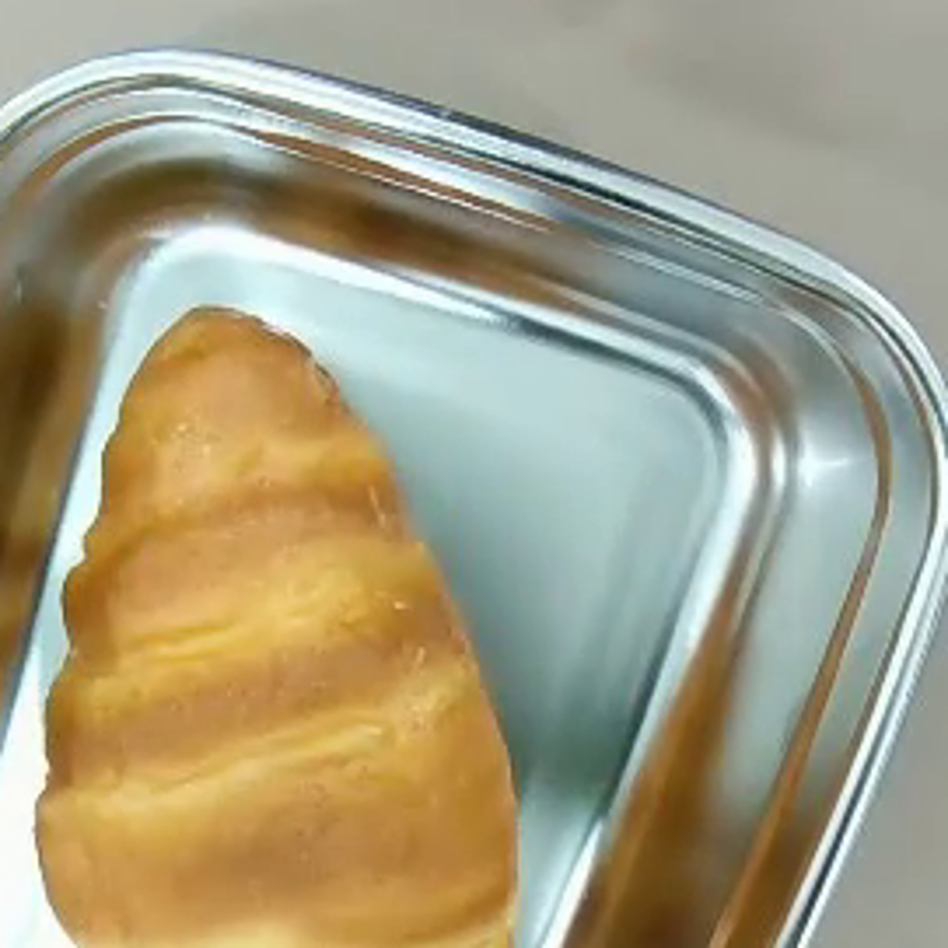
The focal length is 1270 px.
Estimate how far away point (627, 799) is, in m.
0.197
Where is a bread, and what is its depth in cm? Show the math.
Location: (278, 806)
Endpoints: (50, 753), (511, 787)
Size in the image = √((511 − 50)² + (787 − 753)²) = 462 px
Physical size ≈ 6.4 cm
Depth = focal length × physical size / size in the image = 1270 × 6.4 / 462 = 17.6 cm
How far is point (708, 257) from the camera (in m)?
0.136
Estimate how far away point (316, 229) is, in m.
0.180
